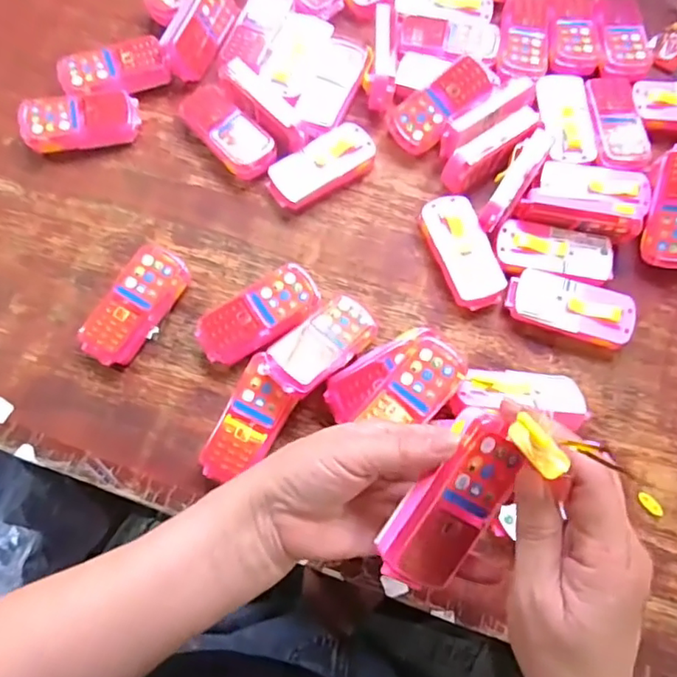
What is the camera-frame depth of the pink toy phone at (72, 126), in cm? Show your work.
Edges: (19, 128), (140, 116)
Physical size across the view ≈ 11.2 cm
Size in pixels = √((140 − 19)² + (128 − 116)²) = 122 px
Focal length ≈ 560 px
Depth = focal length × physical size / size in pixels = 560 × 11.2 / 122 = 51.4 cm
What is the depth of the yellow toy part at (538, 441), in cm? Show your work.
Edges: (514, 420), (565, 475)
Physical size across the view ≈ 3.3 cm
Size in pixels = √((565 − 514)² + (475 − 420)²) = 75 px
Depth = focal length × physical size / size in pixels = 560 × 3.3 / 75 = 24.6 cm
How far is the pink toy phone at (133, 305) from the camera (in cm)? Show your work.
Edges: (173, 253), (94, 359)
Physical size across the view ≈ 10.9 cm
Size in pixels = √((173 − 94)² + (359 − 253)²) = 132 px
Depth = focal length × physical size / size in pixels = 560 × 10.9 / 132 = 46.2 cm
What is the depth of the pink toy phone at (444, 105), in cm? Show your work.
Edges: (395, 142), (486, 68)
Physical size across the view ≈ 10.7 cm
Size in pixels = √((486 − 395)² + (142 − 68)²) = 117 px
Depth = focal length × physical size / size in pixels = 560 × 10.7 / 117 = 51.2 cm
